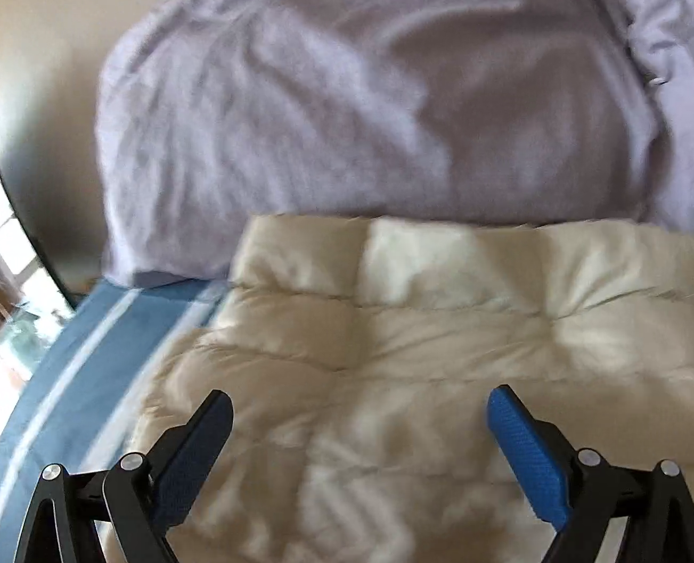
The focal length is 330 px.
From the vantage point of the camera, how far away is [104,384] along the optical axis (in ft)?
0.75

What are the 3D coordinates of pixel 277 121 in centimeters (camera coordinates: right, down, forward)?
(-4.6, -10.4, 19.1)

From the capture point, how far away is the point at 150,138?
22.8 centimetres

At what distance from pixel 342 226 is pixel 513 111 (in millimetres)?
127

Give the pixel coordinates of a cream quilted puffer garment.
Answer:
(442, 357)

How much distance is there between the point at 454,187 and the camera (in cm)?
17.8

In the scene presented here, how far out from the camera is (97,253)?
0.65 meters

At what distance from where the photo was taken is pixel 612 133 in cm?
15.1

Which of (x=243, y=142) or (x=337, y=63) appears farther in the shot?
(x=243, y=142)

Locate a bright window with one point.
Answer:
[13,245]

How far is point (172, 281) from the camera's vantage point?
0.29 meters

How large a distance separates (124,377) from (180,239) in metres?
0.13

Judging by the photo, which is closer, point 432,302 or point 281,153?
point 432,302

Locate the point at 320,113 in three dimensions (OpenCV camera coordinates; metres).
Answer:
(-0.017, -0.103, 0.181)

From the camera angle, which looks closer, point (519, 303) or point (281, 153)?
point (519, 303)

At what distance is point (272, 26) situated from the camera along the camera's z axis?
0.554ft

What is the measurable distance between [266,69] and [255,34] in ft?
0.11

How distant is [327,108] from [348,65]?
31mm

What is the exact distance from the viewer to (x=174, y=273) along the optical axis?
0.836ft
